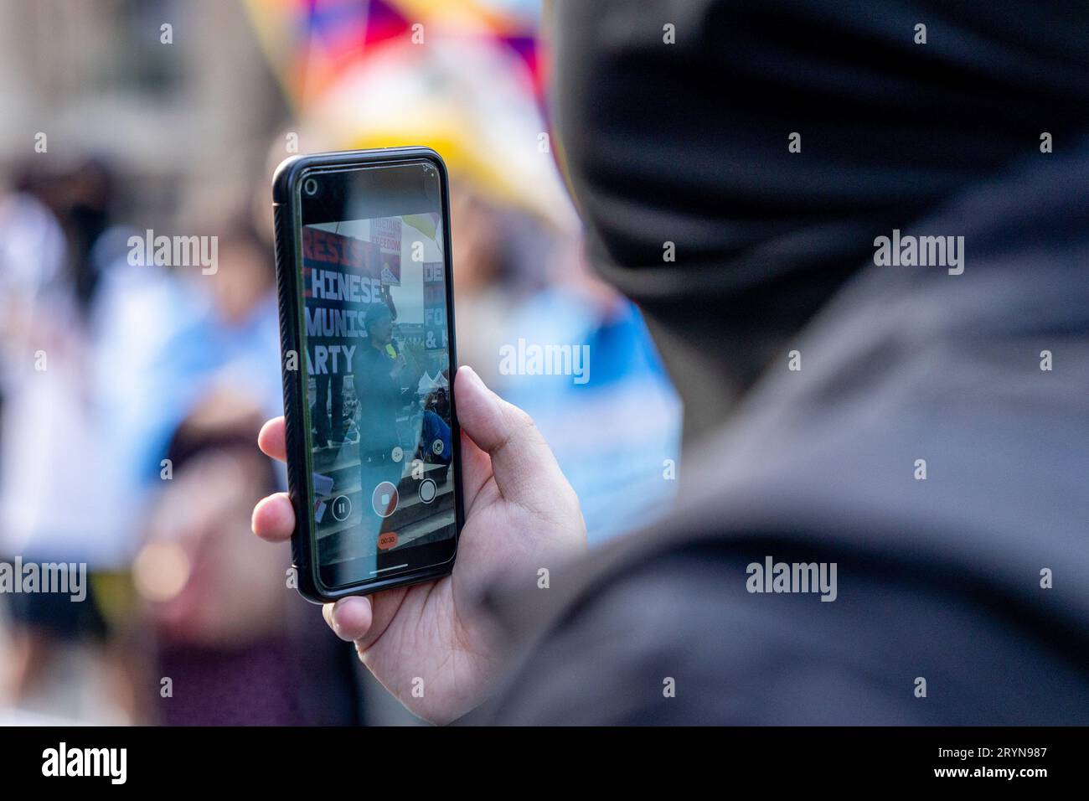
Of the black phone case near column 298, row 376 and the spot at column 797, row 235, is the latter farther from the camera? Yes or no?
no

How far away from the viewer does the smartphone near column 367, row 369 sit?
~46.8 cm

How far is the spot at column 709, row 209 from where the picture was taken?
~39.1 cm

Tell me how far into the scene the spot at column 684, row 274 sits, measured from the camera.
~39.9 cm

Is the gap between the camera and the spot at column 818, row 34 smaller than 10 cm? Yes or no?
no

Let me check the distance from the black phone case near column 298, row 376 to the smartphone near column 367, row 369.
~2.7 cm

